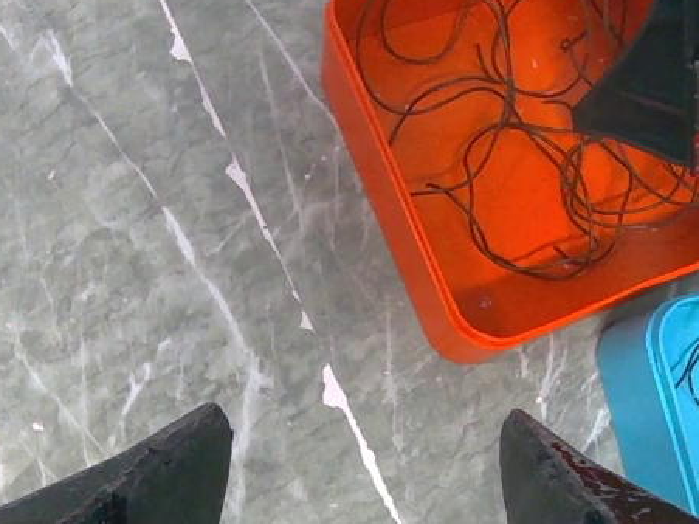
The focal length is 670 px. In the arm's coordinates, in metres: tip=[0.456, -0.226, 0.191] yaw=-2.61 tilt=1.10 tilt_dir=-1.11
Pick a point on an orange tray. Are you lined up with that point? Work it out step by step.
Orange tray: pixel (485, 307)
Where the gripper would land, going straight down: (328, 452)
Error right in the image ≈ 0.078 m
Error up in the image ≈ 0.074 m
Image right, in the arm's axes = (cos(yaw), sin(yaw)) = (cos(-2.61), sin(-2.61)) = (-0.862, -0.507)
Image up, in the arm's axes = (-sin(yaw), cos(yaw)) = (0.507, -0.862)
Move = error right × image right + error up × image up = 0.078 × (-0.862, -0.507) + 0.074 × (0.507, -0.862) = (-0.030, -0.103) m
Goal = tip + move = (0.456, -0.226) + (-0.030, -0.103) = (0.426, -0.329) m
Distance to move = √((-0.030)² + (-0.103)²) = 0.107 m
Lined up (within 0.02 m)? 0.107 ≥ 0.02, so no
